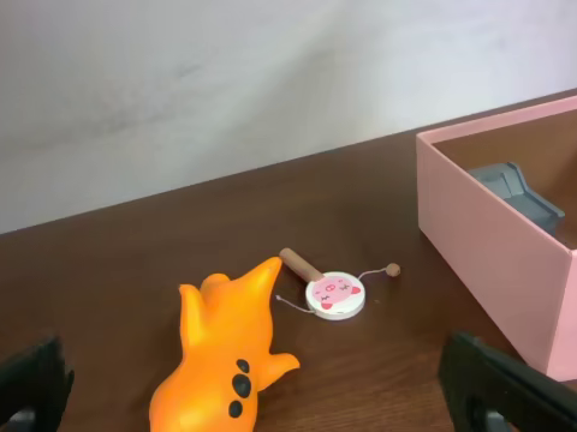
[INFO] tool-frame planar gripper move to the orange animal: Left 0.029 metres, down 0.109 metres
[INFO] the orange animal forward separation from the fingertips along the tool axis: 0.076 metres
